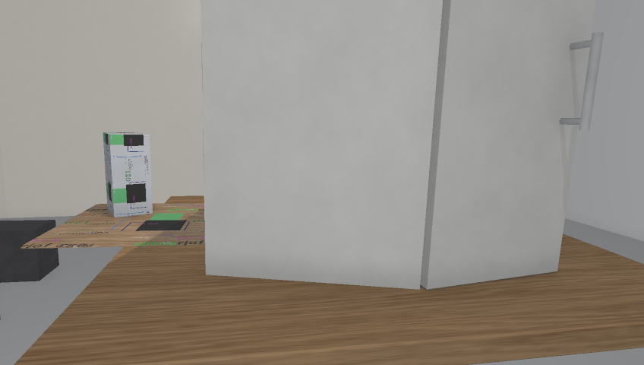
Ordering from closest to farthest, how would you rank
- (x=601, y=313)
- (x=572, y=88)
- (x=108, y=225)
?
1. (x=601, y=313)
2. (x=572, y=88)
3. (x=108, y=225)

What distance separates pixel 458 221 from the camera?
44.9 centimetres

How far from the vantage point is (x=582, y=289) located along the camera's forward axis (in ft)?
1.548

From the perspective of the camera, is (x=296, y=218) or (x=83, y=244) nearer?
(x=296, y=218)

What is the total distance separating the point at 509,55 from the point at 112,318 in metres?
0.498

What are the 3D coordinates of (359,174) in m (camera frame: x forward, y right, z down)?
(0.440, 0.043, -0.009)

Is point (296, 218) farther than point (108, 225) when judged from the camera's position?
No

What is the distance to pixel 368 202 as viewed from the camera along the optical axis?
0.445 metres

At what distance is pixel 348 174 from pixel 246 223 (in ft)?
0.447

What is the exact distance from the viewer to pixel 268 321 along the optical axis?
1.227 ft

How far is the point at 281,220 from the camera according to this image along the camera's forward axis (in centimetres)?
45.7

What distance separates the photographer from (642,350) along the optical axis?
1.695 m

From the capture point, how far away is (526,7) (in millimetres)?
431

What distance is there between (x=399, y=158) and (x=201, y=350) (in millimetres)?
274

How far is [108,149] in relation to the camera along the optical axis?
71.5 centimetres

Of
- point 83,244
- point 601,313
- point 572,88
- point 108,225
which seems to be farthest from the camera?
point 108,225

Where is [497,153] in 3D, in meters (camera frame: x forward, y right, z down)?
(0.452, 0.206, -0.034)

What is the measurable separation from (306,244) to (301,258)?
18mm

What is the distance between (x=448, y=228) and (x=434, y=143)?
100mm

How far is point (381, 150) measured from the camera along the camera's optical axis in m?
0.434

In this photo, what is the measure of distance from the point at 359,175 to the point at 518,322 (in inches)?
8.68

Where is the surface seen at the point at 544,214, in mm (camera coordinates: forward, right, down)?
(494, 284, 40)
